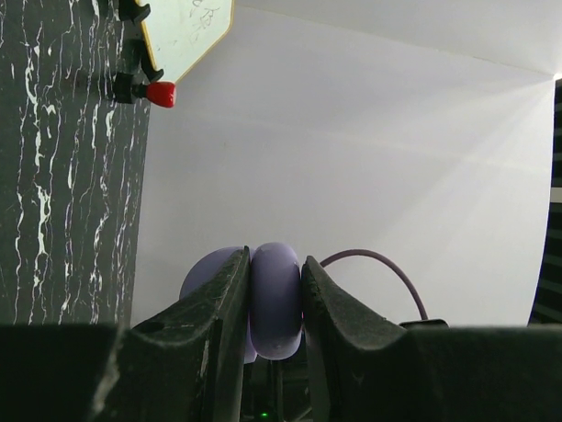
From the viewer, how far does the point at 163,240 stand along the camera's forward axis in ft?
2.484

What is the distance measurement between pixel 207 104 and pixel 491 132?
0.665 meters

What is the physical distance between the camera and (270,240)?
791 mm

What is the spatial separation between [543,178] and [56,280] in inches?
40.19

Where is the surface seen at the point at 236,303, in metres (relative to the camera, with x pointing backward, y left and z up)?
(-0.099, 0.012, -0.026)

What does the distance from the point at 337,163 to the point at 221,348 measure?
75.1cm

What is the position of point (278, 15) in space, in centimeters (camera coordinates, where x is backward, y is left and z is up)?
(-77.3, 0.5, 42.2)

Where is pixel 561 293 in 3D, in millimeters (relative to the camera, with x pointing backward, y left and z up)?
(-2138, -1681, -495)

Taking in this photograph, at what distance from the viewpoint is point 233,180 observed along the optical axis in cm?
77.4

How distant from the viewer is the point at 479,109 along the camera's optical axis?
84.6cm

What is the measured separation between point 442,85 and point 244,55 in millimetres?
458

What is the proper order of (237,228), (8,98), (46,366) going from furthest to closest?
(237,228)
(8,98)
(46,366)

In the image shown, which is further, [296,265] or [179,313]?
[296,265]

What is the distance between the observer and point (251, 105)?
2.540 ft

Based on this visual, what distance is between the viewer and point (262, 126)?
0.779m

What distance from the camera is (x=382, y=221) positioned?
32.30 inches

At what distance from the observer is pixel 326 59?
79.4 centimetres

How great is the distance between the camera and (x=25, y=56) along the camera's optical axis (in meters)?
0.266

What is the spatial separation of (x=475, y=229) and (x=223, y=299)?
897mm

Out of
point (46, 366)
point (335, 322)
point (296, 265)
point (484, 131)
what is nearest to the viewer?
point (46, 366)

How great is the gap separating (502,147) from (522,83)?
0.164m

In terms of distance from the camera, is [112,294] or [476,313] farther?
[476,313]
